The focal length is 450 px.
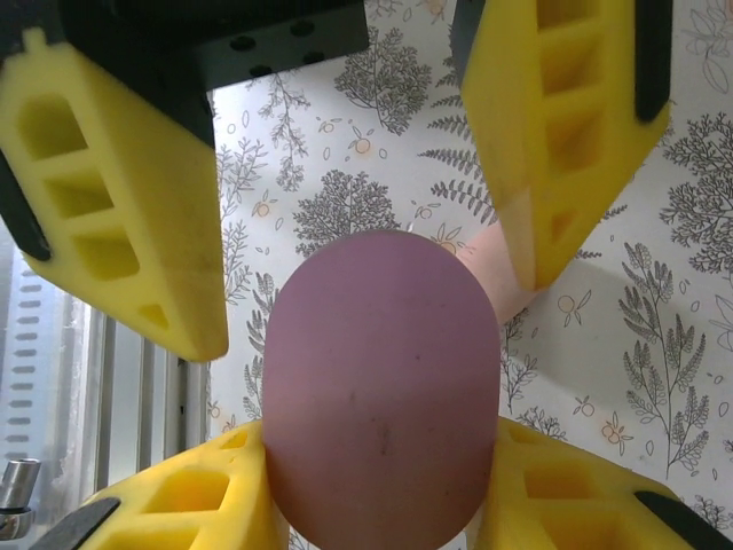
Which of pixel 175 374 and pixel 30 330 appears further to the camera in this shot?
pixel 30 330

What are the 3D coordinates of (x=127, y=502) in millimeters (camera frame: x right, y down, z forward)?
(-34, 32, 62)

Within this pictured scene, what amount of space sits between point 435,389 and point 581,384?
0.585ft

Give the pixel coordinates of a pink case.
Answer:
(504, 275)

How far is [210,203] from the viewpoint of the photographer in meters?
0.105

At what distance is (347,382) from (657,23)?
2.93 inches

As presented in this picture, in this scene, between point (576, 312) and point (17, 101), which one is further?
point (576, 312)

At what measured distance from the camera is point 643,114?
74 mm

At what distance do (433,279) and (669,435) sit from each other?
0.662 feet

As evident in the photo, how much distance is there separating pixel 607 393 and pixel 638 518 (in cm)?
18.0

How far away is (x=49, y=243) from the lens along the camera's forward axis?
0.081m

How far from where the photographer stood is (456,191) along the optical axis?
0.249 metres

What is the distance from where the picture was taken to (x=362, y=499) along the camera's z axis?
73 mm

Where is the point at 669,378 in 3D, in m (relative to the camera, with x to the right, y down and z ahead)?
(0.143, 0.050, 0.211)

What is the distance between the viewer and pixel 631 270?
0.222 metres

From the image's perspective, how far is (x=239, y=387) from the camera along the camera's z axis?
0.852 feet

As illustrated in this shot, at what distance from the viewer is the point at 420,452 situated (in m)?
0.072

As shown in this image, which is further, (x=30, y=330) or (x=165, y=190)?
(x=30, y=330)
